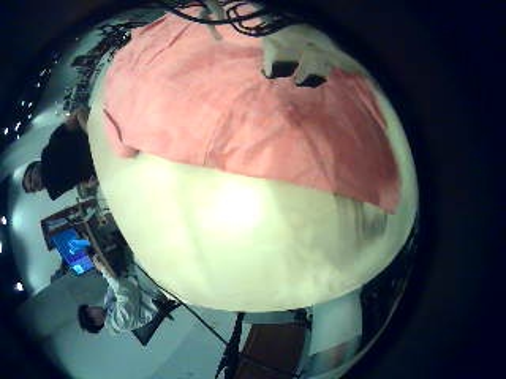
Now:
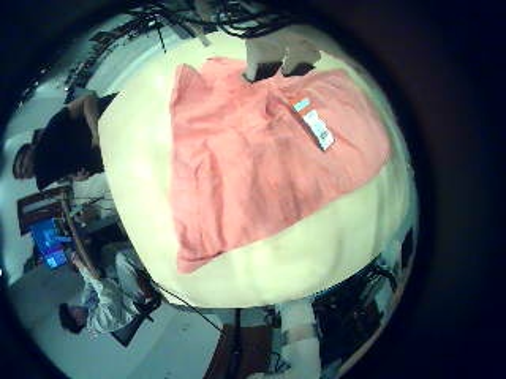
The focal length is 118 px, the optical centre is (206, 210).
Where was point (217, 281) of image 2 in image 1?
[197, 268]
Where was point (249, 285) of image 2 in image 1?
[246, 274]
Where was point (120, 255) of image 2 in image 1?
hidden
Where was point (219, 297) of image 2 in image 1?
[209, 294]
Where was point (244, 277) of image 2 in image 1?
[233, 258]
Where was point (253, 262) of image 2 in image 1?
[241, 225]
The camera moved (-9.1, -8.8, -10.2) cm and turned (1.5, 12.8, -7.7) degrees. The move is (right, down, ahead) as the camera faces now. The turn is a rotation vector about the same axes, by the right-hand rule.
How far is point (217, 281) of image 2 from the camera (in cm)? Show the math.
Same point in image 1: (197, 268)
Lens distortion: too large to triangulate
Estimated depth ≈ 26.5 cm
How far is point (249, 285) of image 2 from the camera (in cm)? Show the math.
Same point in image 1: (246, 274)
Lens distortion: too large to triangulate
Estimated depth ≈ 23.9 cm
